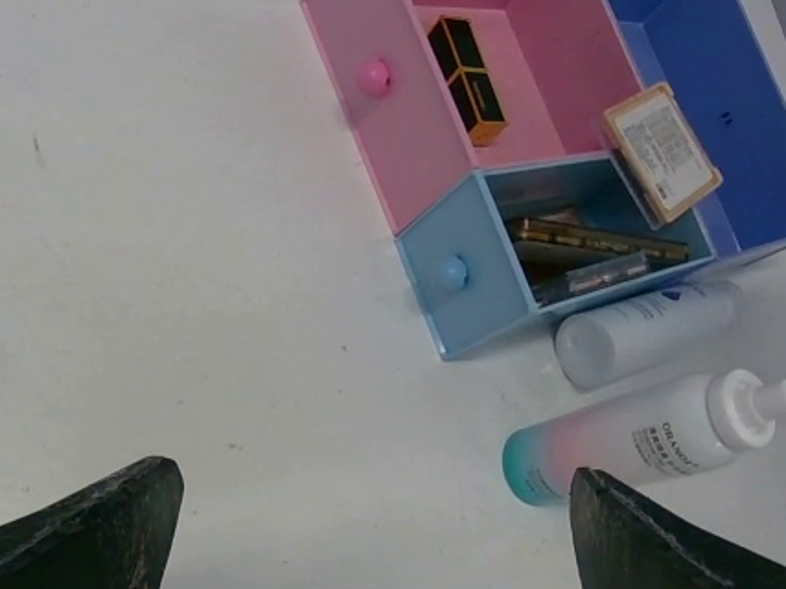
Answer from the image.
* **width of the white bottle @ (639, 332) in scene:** 1.7 inches
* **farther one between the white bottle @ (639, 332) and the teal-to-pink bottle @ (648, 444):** the white bottle
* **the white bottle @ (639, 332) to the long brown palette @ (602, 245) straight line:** 2.6 inches
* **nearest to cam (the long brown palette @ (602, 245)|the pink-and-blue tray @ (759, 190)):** the long brown palette
